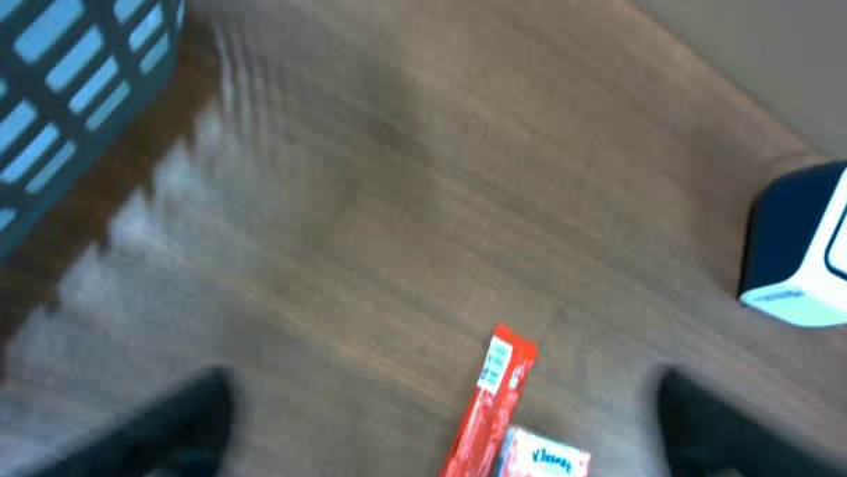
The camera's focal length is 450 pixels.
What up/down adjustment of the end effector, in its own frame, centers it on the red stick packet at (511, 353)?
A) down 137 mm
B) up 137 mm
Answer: A
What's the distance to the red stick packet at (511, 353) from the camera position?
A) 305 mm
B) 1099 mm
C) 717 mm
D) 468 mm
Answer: A
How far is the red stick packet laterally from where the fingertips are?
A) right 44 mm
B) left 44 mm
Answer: A
